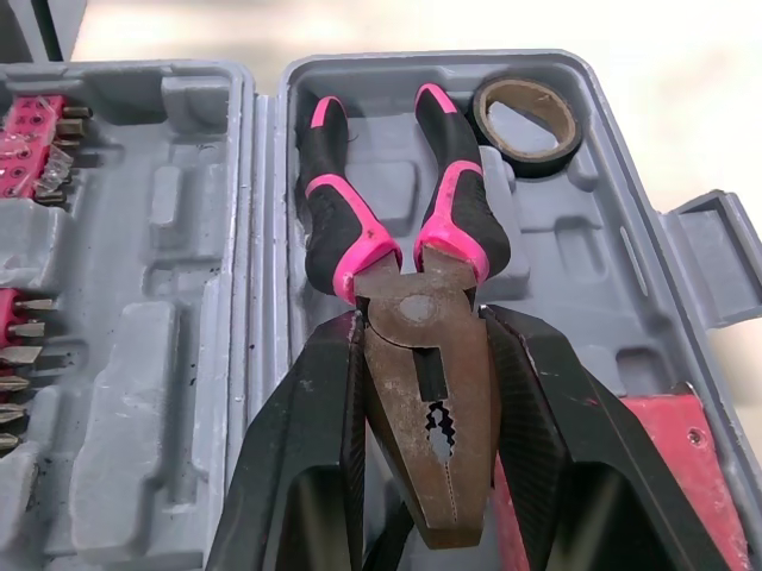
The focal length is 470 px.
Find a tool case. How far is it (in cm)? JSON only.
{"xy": [168, 261], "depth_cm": 14.6}
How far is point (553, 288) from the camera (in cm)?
14.7
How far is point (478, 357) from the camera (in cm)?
8.1
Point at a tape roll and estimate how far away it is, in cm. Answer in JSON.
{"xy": [525, 95], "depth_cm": 17.9}
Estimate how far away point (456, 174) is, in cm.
12.6
